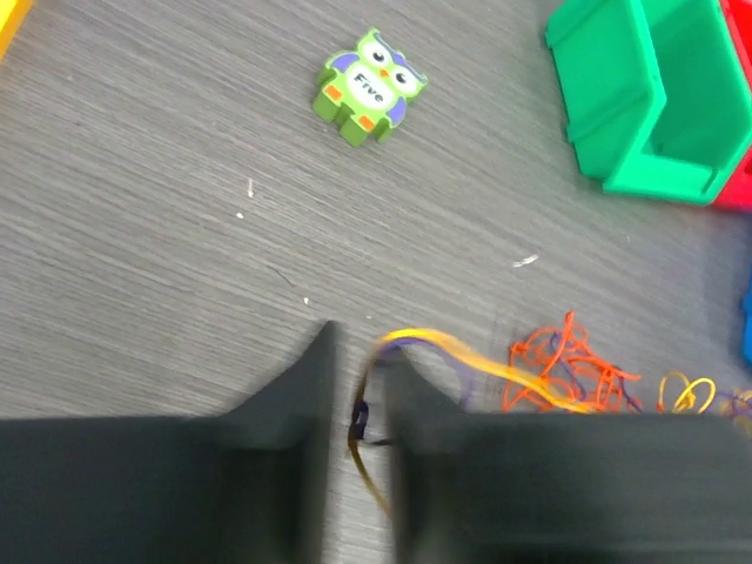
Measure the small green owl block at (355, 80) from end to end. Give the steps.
Physical size ≈ 5.5 cm
Edge pixels: (331, 57), (400, 122)
Apparent size = sqrt((400 - 331)^2 + (122 - 57)^2) = 95 px
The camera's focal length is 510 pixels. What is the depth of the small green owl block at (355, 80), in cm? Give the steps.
Depth = focal length * physical size / apparent size = 510 * 5.5 / 95 = 29.5 cm
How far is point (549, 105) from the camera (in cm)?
40.3
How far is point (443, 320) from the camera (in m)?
0.299
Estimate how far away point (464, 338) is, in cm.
30.1
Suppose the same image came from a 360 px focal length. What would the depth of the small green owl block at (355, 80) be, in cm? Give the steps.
Depth = focal length * physical size / apparent size = 360 * 5.5 / 95 = 20.8 cm
